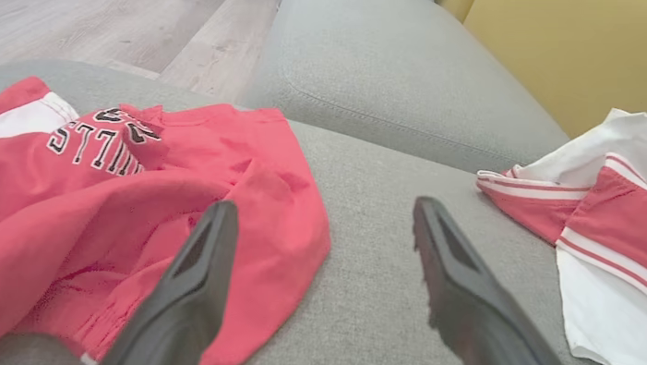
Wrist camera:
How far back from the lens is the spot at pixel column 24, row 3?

~131.1cm

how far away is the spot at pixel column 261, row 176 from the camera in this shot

~25.6cm

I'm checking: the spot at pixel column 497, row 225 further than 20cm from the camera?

Yes

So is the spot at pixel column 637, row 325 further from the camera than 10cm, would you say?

Yes

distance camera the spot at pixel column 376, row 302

~25.9cm

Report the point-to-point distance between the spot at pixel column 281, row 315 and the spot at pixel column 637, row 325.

~25.9cm

